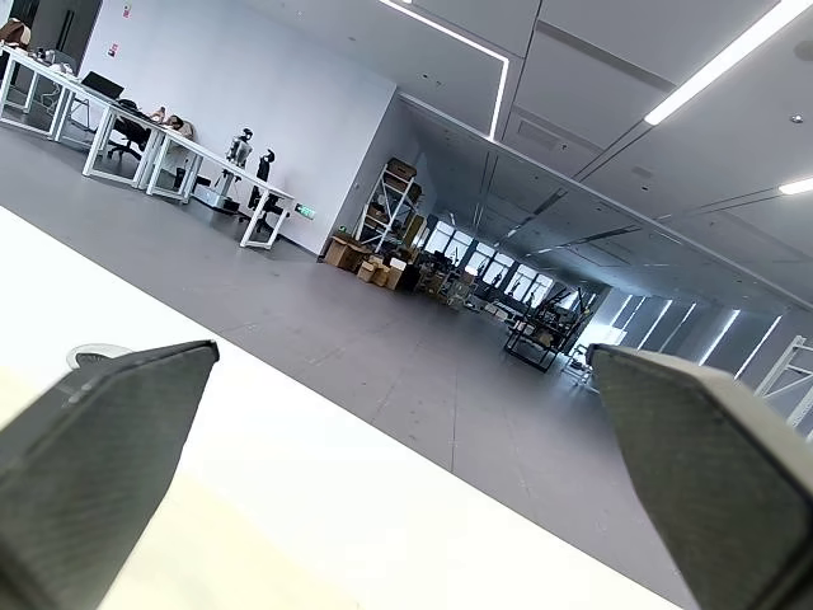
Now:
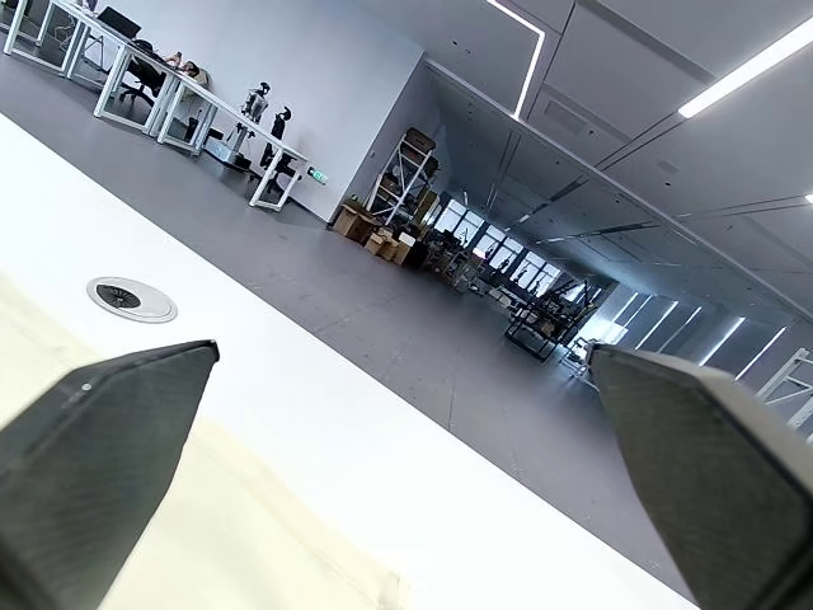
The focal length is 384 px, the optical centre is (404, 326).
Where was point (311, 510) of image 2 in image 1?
[281, 552]
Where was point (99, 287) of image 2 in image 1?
[78, 356]
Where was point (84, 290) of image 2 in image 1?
[64, 360]
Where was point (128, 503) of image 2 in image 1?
on the gripper
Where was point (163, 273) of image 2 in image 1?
[142, 337]
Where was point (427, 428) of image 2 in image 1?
[403, 460]
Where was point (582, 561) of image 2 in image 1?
[560, 576]
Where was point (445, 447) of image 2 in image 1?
[421, 477]
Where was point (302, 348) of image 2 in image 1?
[278, 394]
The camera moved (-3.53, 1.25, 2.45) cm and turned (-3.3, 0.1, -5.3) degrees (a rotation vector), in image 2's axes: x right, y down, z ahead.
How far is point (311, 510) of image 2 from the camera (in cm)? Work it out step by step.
Match in image 1: (281, 552)
Lens distortion: small
Without the rotation = (281, 552) rotated by (3.3, -0.1, 5.3) degrees = (265, 512)
Disparity in x = 265 - 311 = -46 px
Pixels from centre = 265 - 404 = -139 px
Depth = (focal length × move right - pixels from centre × move ahead) / disparity = (384 × (-3.53) - (-139) × 2.45) / (-46) = (-1355.52 - (-340.55)) / (-46) = -1014.97 / (-46) = 22.1 cm
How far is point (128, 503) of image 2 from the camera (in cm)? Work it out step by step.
Match in image 1: it moves with the camera, so can't triangulate
Depth by eye ≈ 6.6 cm
